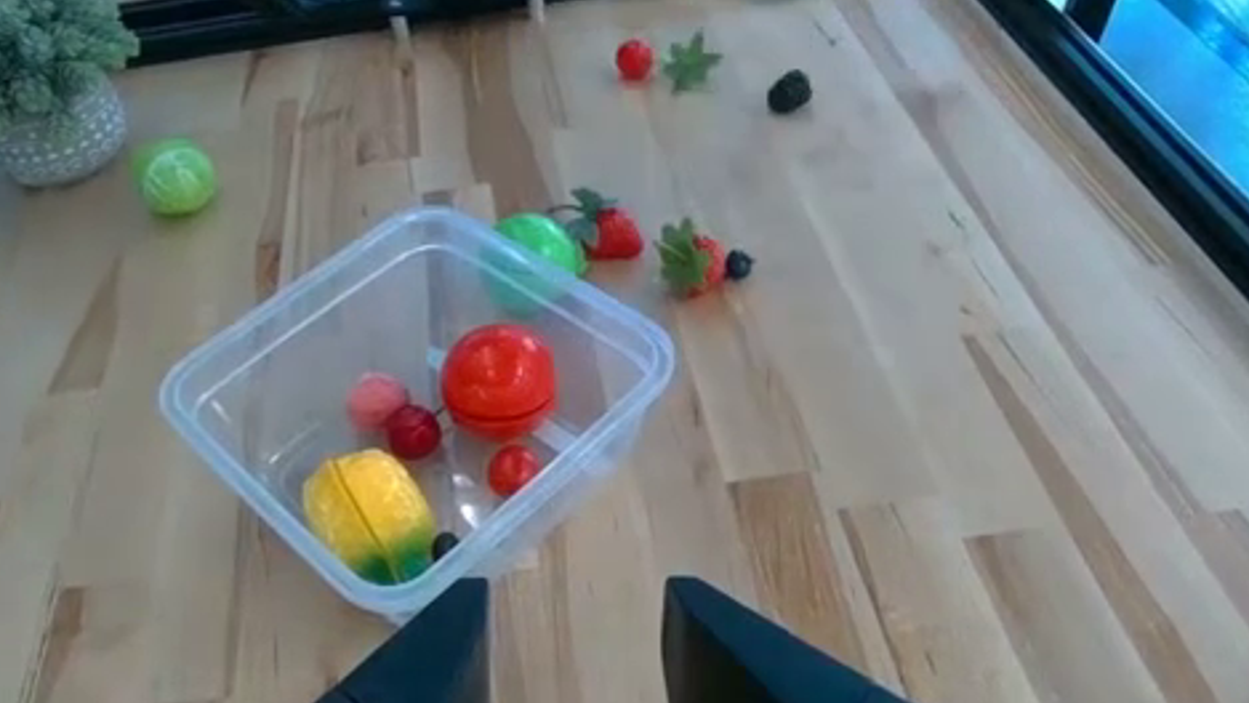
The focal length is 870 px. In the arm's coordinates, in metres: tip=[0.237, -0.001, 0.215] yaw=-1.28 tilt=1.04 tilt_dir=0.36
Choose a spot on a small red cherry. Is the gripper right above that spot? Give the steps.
Small red cherry: pixel (411, 427)
Going straight down, the gripper lands: below the picture
Error right in the picture ≈ -0.078 m
Error up in the picture ≈ 0.211 m
Picture right, in the arm's axes = (cos(yaw), sin(yaw)) = (cos(-1.28), sin(-1.28)) = (0.287, -0.958)
Picture up, in the arm's axes = (-sin(yaw), cos(yaw)) = (0.958, 0.287)
Move = error right · picture right + error up · picture up = -0.078 · (0.287, -0.958) + 0.211 · (0.958, 0.287) = (0.180, 0.135) m
Goal = tip + move = (0.237, -0.001) + (0.180, 0.135) = (0.417, 0.134) m
Distance to move = √(0.180² + 0.135²) = 0.225 m
Lined up (within 0.02 m)? 0.225 ≥ 0.02, so no
